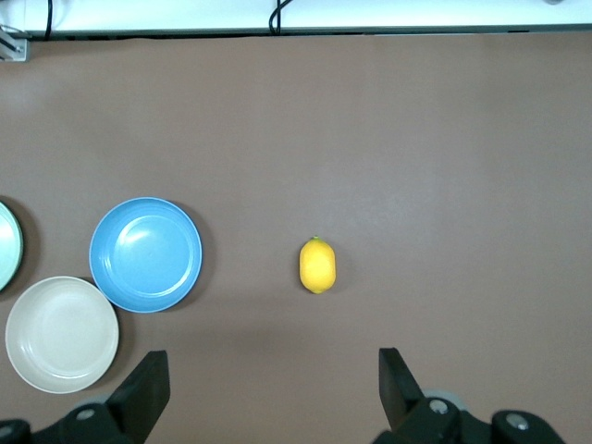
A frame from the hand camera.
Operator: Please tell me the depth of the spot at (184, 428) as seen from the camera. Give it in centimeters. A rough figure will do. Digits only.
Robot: 61
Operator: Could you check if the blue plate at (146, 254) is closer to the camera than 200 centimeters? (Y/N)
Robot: Y
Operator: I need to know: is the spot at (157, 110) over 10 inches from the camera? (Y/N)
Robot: Y
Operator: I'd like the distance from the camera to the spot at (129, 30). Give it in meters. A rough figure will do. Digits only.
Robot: 0.65
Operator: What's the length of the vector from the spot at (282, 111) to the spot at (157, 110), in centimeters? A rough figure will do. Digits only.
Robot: 23
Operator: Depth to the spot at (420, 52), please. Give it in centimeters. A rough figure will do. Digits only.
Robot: 63
